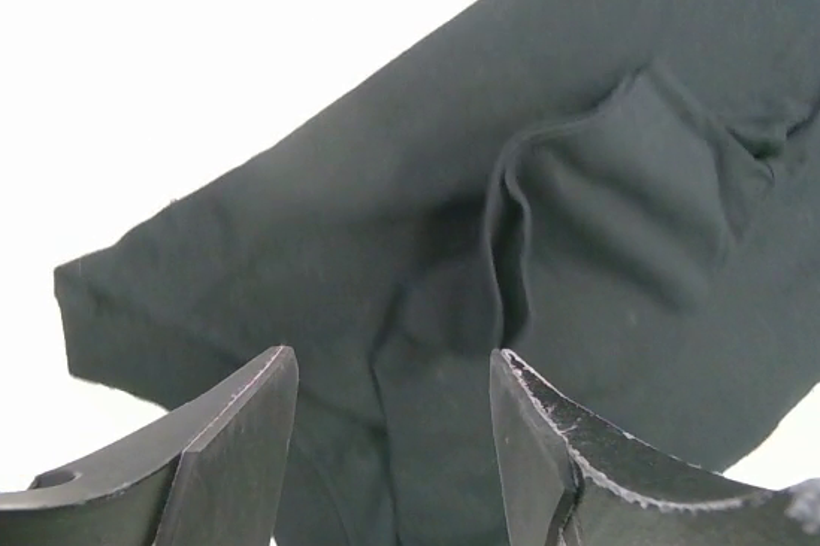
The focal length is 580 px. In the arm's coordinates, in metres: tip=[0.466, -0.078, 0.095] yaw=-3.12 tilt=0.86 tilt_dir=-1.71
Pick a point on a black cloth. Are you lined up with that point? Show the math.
Black cloth: at (617, 178)
Where the gripper would land if it went straight down: (361, 328)
Offset right in the picture ≈ 0.107 m
Offset up in the picture ≈ 0.062 m
Picture right, in the arm's axes = (cos(yaw), sin(yaw)) = (cos(-3.12), sin(-3.12)) = (-1.000, -0.022)
Picture up, in the arm's axes = (-sin(yaw), cos(yaw)) = (0.022, -1.000)
Move = offset right × picture right + offset up × picture up = 0.107 × (-1.000, -0.022) + 0.062 × (0.022, -1.000) = (-0.106, -0.064) m
New position = tip + move = (0.466, -0.078) + (-0.106, -0.064) = (0.360, -0.142) m
Length of the move = √((-0.106)² + (-0.064)²) = 0.124 m
Lined up (within 0.02 m)? 0.124 ≥ 0.02, so no
